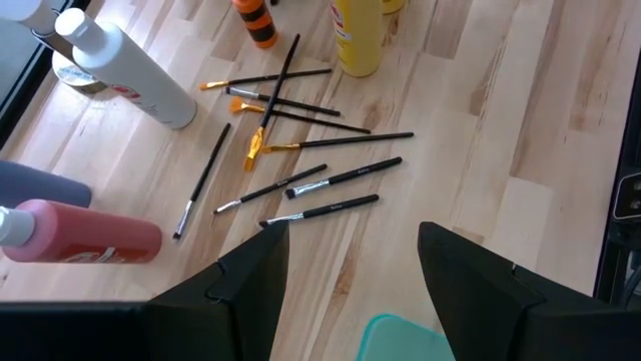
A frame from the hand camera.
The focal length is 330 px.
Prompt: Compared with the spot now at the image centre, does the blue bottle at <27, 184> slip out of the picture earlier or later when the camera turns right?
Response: Earlier

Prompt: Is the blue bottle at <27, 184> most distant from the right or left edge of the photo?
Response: Right

